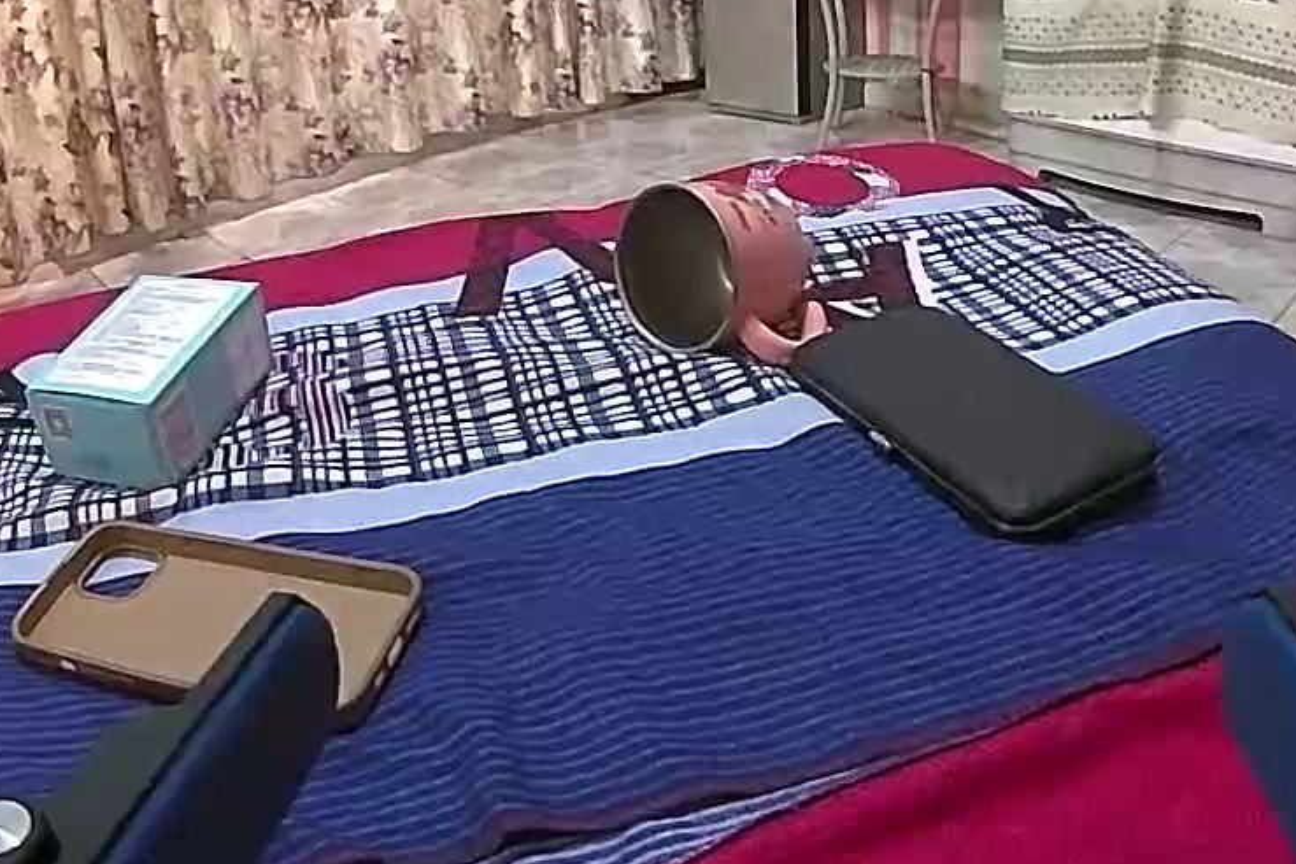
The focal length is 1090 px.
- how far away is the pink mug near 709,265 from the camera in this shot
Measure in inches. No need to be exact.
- Roughly 19 in.
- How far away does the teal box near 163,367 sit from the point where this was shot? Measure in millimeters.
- 402 mm from the camera.
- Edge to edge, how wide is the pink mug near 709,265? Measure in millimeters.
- Something like 92 mm.
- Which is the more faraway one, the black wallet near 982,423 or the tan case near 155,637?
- The more distant is the black wallet.
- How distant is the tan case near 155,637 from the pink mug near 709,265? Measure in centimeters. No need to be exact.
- Somewhere around 28 cm.
